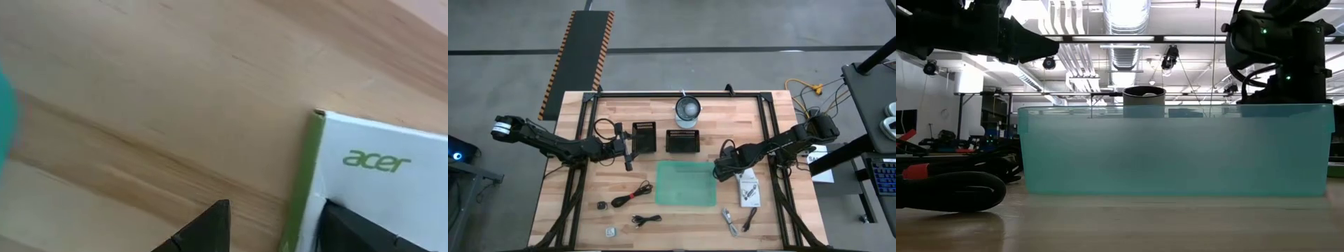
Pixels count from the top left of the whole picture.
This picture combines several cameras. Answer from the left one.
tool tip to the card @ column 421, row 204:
4.9 cm
